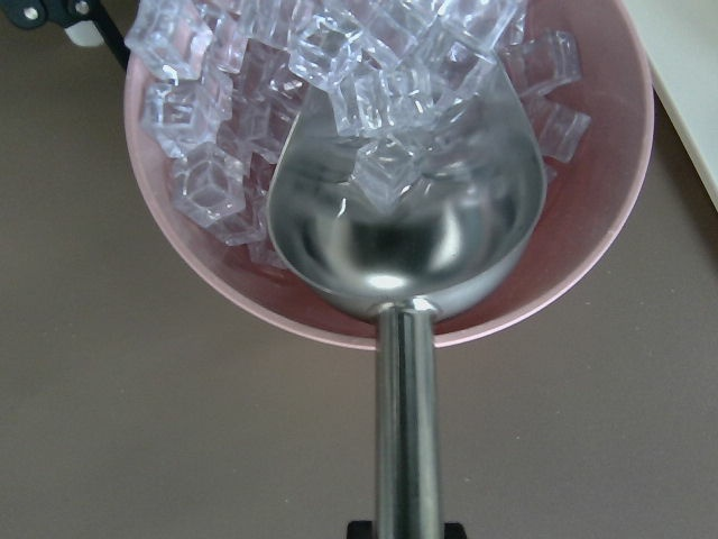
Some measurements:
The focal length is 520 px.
sensor-to-point 671,367 distance: 271 mm
distance from camera to point 671,227: 286 mm
depth of point 488,449: 262 mm
point 86,358 depth value: 268 mm
